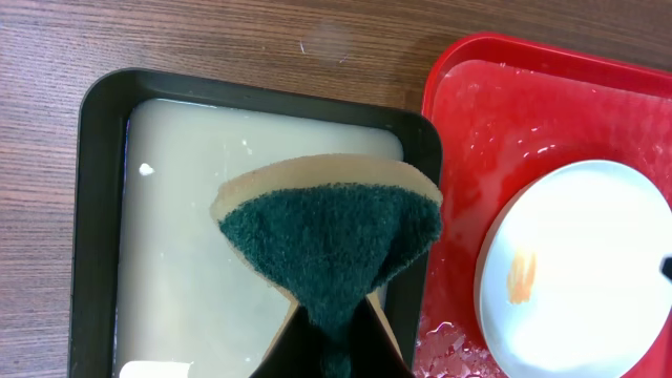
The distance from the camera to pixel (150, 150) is 19.9 cm.
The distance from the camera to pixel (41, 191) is 19.2 cm.
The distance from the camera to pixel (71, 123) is 19.2 cm.
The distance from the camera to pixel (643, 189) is 26.7 cm.
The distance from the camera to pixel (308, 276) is 7.7 cm.
